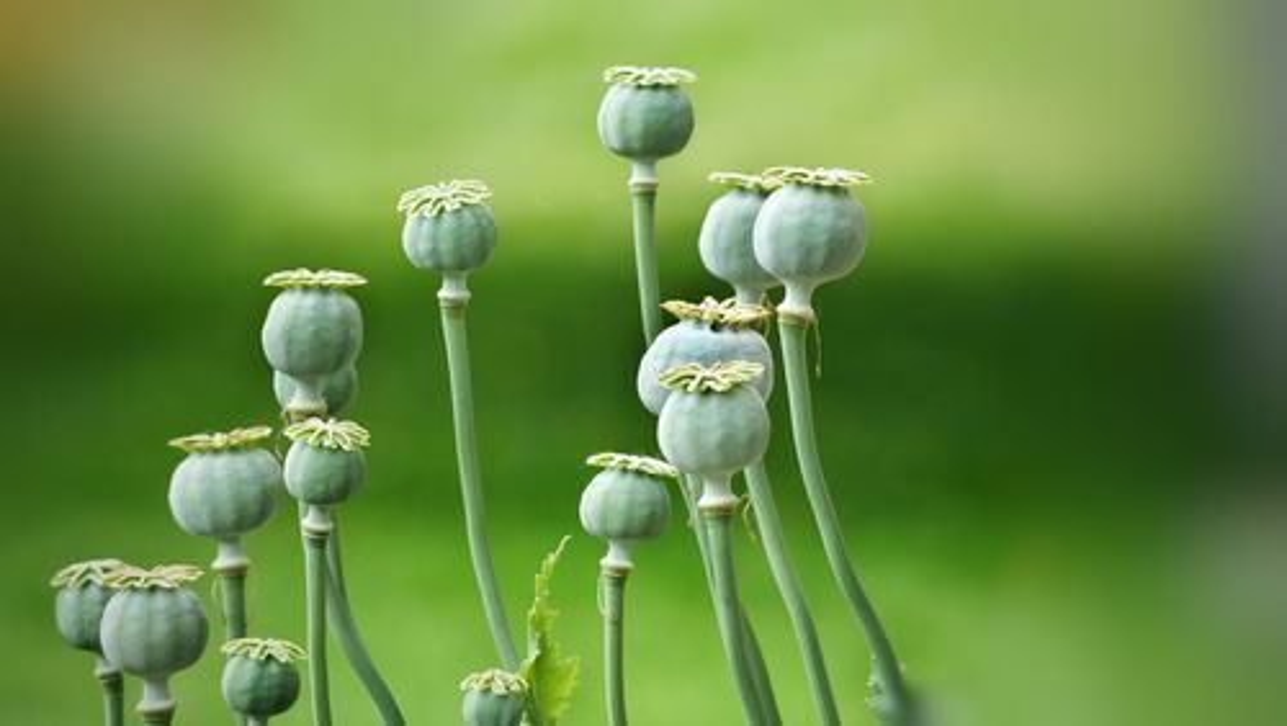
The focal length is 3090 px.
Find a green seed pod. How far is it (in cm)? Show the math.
Position in the image: (809, 232)
Edges: (788, 312), (824, 171)
Apparent size = sqrt((824 - 788)^2 + (312 - 171)^2) = 146 px
True size ≈ 4.4 cm
Depth = focal length * true size / apparent size = 3090 * 4.4 / 146 = 93.1 cm
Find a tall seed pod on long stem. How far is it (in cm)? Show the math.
Position in the image: (456, 253)
Edges: (441, 186), (513, 670)
Apparent size = sqrt((513 - 441)^2 + (670 - 186)^2) = 489 px
True size ≈ 15.8 cm
Depth = focal length * true size / apparent size = 3090 * 15.8 / 489 = 99.8 cm
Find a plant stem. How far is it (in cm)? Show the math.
Position in the image: (469, 462)
Edges: (449, 276), (505, 668)
Apparent size = sqrt((505 - 449)^2 + (668 - 276)^2) = 396 px
True size ≈ 13.1 cm
Depth = focal length * true size / apparent size = 3090 * 13.1 / 396 = 102.2 cm
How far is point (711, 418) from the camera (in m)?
0.904
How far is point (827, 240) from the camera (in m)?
0.937
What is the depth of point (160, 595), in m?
0.971
